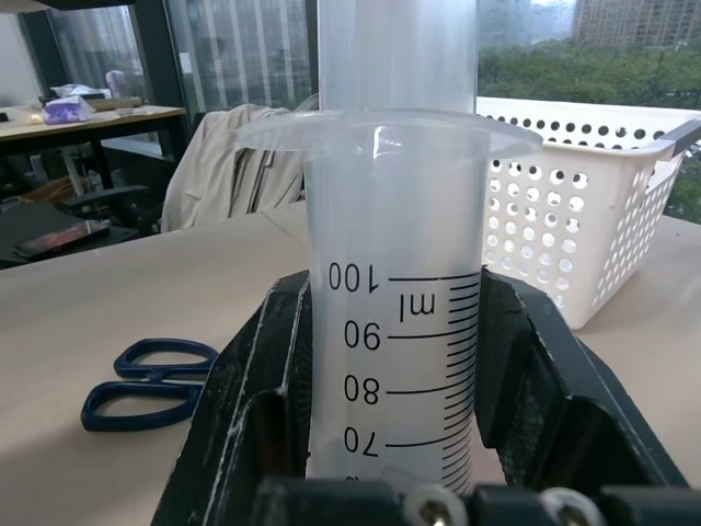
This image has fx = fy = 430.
A string stretched from the surface at x=420, y=44 to the syringe located at x=400, y=285 would measure 41mm.
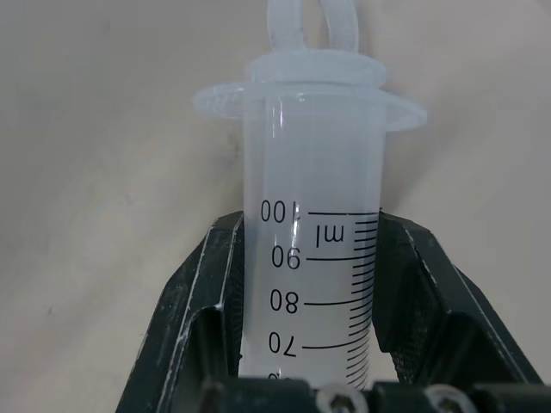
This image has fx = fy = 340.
A string stretched from the syringe located at x=313, y=258 to the surface at x=206, y=243 would measure 26mm.
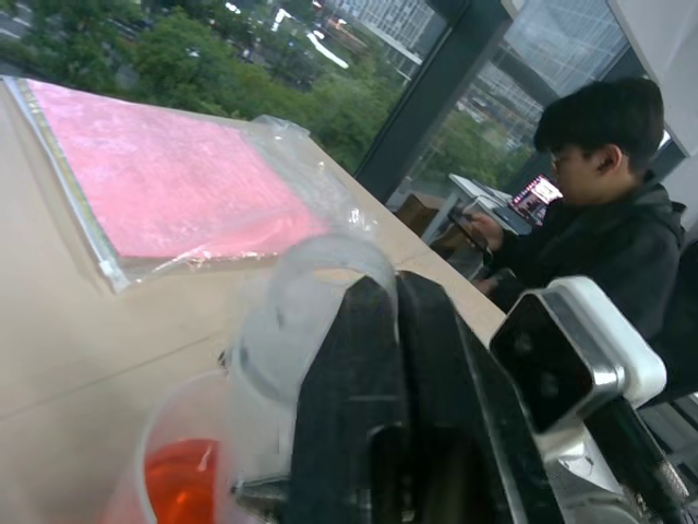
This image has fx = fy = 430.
A string stretched from the seated person located at x=594, y=217 to the plastic bag located at x=175, y=179 would measure 815mm.
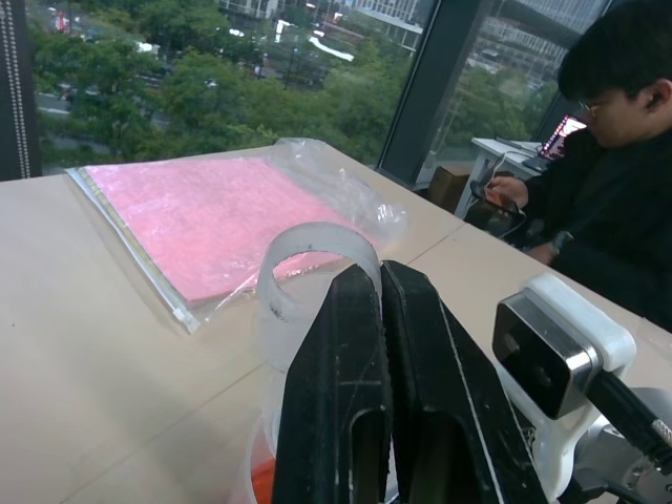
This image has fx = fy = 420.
A string stretched from the pink bag located at x=211, y=215 to the seated person located at x=609, y=179 would measure 840mm.
